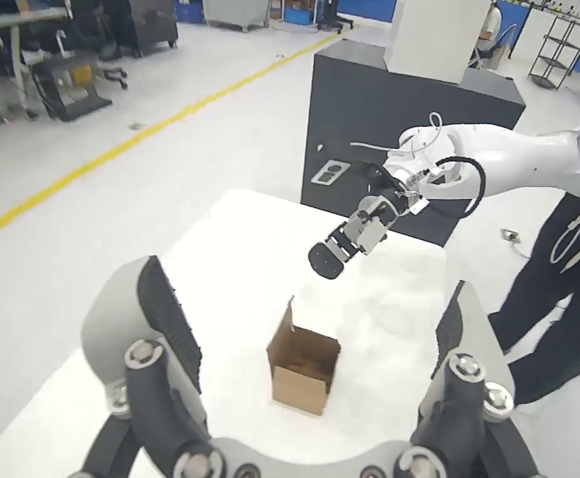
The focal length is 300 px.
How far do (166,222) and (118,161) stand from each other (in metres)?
0.769

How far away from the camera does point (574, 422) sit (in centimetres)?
100.2

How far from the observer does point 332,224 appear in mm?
762

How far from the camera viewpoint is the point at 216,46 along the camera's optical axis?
15.067 ft

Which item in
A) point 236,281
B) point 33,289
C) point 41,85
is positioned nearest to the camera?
point 236,281

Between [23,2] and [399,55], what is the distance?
285.9cm

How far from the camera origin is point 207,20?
5.556m

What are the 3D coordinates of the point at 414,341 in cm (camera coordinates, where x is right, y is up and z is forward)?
(23.3, -19.1, 52.5)

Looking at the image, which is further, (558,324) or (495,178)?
(558,324)

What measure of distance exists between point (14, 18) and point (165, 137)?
1.252m

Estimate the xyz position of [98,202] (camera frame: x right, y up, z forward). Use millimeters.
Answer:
(-1130, 211, 1821)

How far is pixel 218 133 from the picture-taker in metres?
2.561

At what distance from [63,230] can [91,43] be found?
2.153 meters

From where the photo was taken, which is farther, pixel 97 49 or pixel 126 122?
pixel 97 49

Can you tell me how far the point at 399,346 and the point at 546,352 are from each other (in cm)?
63.8

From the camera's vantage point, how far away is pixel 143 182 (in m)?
1.999

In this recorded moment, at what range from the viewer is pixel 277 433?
16.05 inches

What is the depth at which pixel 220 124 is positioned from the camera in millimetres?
2697

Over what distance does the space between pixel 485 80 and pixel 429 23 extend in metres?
0.346

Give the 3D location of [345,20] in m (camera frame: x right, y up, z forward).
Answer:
(1.139, 4.533, 6.409)

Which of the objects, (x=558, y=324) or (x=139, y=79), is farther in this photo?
(x=139, y=79)

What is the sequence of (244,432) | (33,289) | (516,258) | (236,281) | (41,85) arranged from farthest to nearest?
(41,85) > (516,258) > (33,289) > (236,281) > (244,432)

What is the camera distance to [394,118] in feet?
3.619
